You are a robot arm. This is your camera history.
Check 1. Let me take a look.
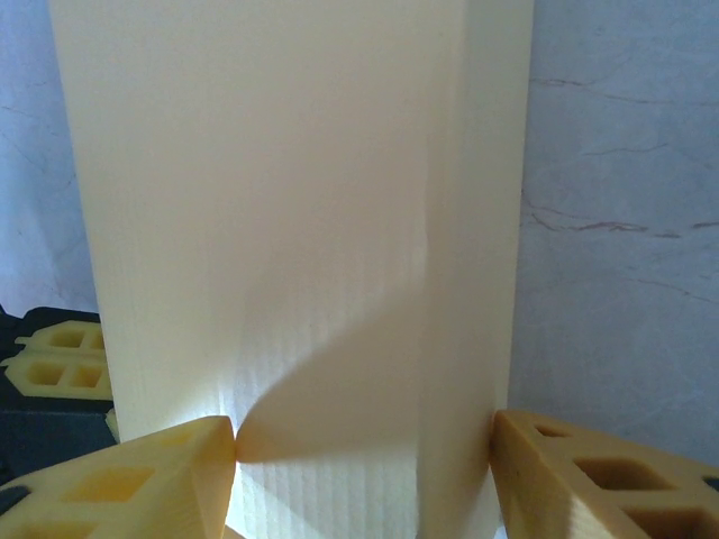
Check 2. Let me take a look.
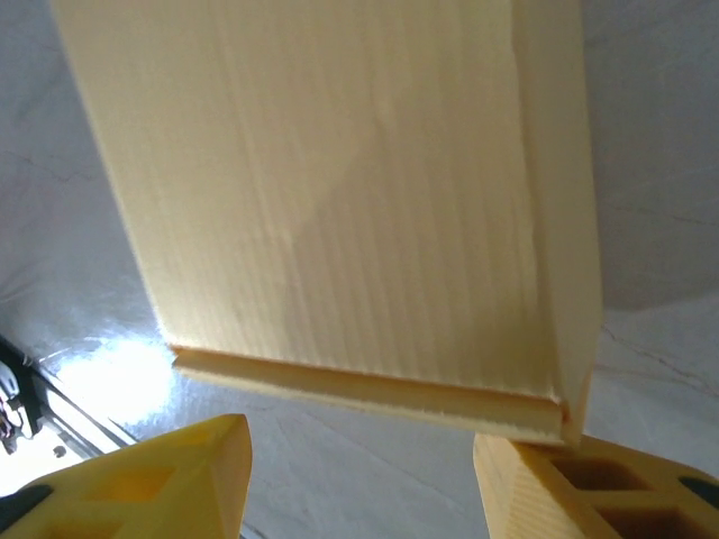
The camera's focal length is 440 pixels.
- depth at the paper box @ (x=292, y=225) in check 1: 7 cm
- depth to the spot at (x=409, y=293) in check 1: 7 cm
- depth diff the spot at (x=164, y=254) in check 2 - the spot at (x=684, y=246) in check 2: 2 cm
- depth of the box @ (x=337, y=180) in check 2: 7 cm
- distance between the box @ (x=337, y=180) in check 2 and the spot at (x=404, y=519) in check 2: 13 cm
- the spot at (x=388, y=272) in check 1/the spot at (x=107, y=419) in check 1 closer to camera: The spot at (x=388, y=272) in check 1
